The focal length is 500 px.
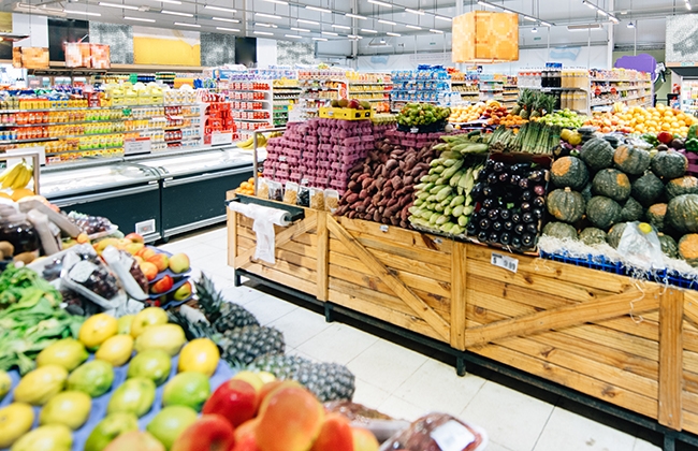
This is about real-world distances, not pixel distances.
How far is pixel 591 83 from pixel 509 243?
1247 cm

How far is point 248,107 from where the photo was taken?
14.6 m

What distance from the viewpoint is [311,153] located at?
4.48 metres

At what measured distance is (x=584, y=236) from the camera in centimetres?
296

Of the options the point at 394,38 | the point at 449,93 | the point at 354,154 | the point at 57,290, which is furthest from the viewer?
the point at 394,38

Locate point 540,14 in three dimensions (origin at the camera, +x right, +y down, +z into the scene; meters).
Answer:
(9.67, -10.64, 25.36)

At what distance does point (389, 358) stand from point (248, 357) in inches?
79.8

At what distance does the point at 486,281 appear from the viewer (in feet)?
10.7

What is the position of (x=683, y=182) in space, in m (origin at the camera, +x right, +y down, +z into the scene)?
(1.89, -0.25, 2.83)

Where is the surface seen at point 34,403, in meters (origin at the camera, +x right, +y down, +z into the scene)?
(-0.81, 0.46, 1.30)

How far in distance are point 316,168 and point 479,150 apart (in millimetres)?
1534

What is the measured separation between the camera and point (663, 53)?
24.1m

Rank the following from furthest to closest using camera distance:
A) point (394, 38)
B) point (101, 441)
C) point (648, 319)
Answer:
point (394, 38)
point (648, 319)
point (101, 441)

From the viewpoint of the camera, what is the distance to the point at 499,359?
10.7 ft

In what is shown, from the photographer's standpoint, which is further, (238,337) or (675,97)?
(675,97)

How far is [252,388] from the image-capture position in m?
1.22

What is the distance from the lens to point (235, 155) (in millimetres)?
8062

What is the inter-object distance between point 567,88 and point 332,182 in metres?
9.76

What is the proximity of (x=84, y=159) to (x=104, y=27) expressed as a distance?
56.0 feet

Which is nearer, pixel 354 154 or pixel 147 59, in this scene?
pixel 354 154

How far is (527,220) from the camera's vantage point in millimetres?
3021

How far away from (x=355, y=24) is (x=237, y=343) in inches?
1239

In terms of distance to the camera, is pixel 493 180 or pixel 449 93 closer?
pixel 493 180
